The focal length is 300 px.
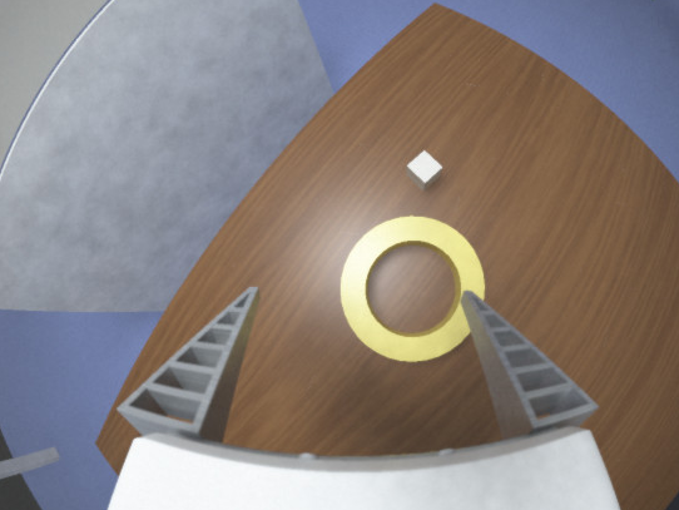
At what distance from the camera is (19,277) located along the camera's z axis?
1.082 feet

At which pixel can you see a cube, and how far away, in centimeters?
(424, 171), 23.7 centimeters

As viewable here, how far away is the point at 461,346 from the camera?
0.233 m

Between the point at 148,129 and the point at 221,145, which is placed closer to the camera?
the point at 148,129

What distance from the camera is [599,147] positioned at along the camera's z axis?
0.728 ft

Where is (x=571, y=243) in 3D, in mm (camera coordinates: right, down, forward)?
(219, -9, 221)

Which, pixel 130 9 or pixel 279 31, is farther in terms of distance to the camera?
pixel 279 31

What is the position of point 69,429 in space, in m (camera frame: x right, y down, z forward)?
(-1.683, 1.107, 1.083)

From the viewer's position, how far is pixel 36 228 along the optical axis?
33.0 centimetres

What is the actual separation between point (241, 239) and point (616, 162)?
0.419 metres

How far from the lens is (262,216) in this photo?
0.285 metres

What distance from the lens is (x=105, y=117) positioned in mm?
343

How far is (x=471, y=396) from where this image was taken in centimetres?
22.5

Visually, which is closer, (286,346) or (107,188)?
(286,346)

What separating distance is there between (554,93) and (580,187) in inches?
4.53

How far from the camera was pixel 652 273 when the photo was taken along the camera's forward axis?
19.3cm

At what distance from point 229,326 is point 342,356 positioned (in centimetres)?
15.8

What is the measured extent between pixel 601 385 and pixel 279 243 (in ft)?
1.172
